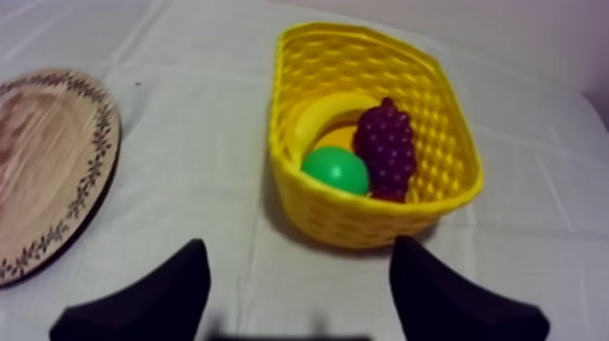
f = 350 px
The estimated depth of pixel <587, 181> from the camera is 46.5 centimeters.
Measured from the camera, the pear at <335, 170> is 30.7 centimeters away.
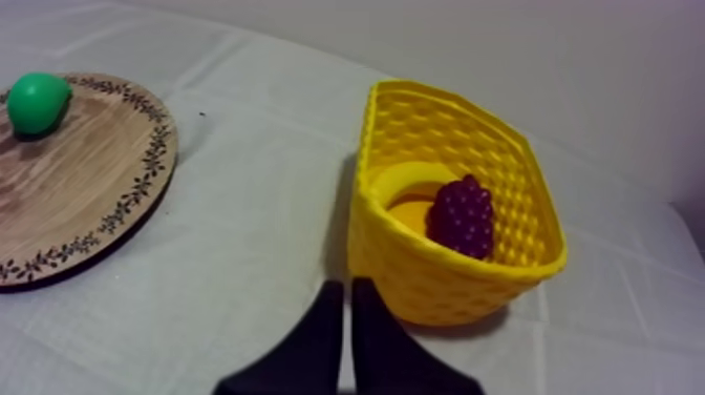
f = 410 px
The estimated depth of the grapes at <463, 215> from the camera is 37.3 centimeters.
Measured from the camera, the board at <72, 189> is 29.8 centimeters away.
